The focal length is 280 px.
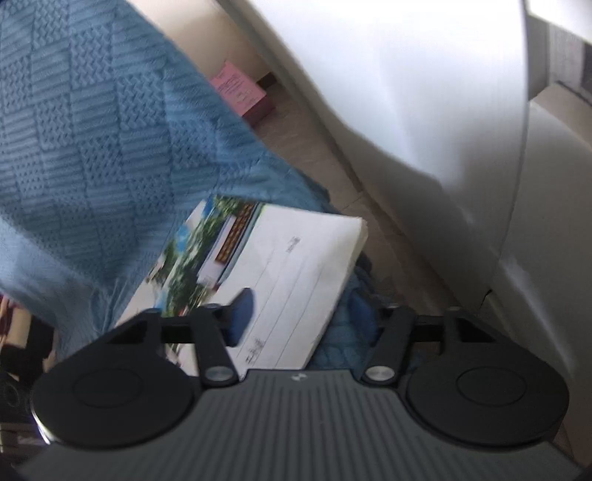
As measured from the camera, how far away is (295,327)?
0.465ft

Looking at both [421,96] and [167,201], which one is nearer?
[421,96]

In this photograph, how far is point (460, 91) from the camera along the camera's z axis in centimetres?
9.2

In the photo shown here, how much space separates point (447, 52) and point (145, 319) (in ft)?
0.49

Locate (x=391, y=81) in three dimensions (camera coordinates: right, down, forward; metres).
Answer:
(0.056, -0.093, 0.146)

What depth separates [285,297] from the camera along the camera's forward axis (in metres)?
0.15

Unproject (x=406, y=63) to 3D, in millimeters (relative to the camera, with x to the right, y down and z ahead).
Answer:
(54, -87, 114)

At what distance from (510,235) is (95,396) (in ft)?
0.64

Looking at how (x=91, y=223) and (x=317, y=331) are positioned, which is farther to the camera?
(x=91, y=223)

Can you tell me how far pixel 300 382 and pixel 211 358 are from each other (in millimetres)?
25

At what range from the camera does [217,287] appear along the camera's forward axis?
0.19 m

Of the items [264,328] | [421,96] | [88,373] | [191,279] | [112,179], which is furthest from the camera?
[112,179]

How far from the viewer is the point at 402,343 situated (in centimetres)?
6.8

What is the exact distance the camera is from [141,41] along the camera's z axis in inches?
6.79

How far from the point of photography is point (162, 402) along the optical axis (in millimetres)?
42

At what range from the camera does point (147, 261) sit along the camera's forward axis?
0.28 metres

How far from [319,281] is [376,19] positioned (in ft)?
0.46

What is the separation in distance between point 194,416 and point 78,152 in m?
0.32

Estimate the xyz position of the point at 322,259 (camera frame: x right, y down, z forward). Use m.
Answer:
(0.011, 0.015, 0.152)

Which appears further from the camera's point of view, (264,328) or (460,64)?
(264,328)

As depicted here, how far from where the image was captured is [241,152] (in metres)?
0.27

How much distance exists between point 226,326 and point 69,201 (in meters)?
0.32

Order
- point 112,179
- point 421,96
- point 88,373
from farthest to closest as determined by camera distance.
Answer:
point 112,179, point 421,96, point 88,373
